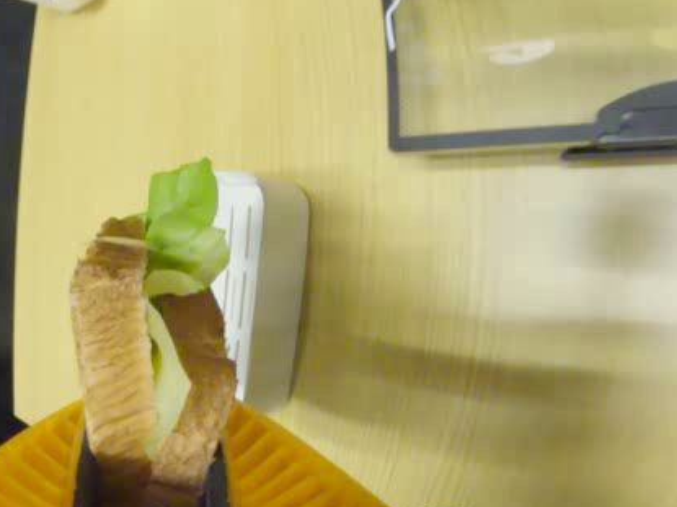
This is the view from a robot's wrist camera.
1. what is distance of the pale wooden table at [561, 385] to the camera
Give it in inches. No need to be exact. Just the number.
9
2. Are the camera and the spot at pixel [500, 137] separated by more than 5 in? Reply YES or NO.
YES
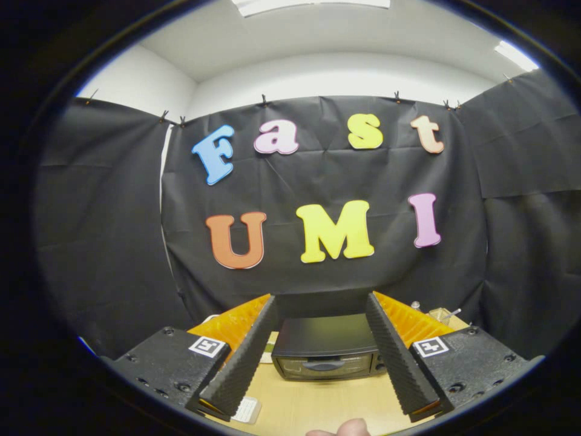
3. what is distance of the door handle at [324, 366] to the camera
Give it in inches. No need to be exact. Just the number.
14
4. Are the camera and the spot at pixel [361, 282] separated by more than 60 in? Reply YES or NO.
NO
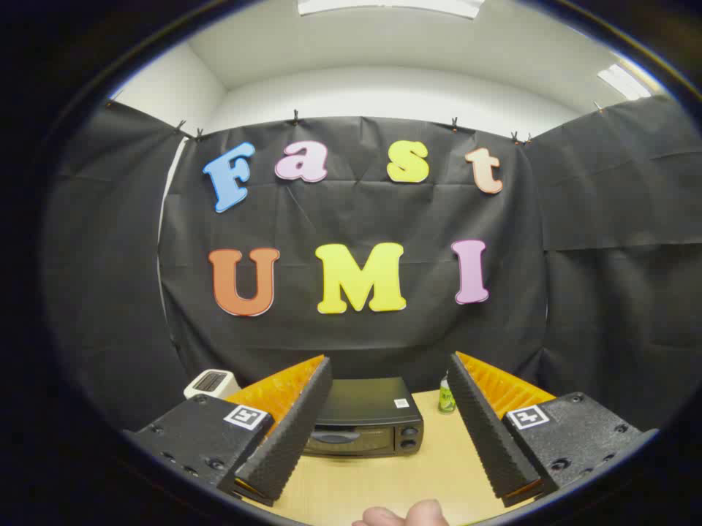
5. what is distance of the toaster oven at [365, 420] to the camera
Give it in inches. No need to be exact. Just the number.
16
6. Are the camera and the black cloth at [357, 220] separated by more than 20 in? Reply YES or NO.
YES
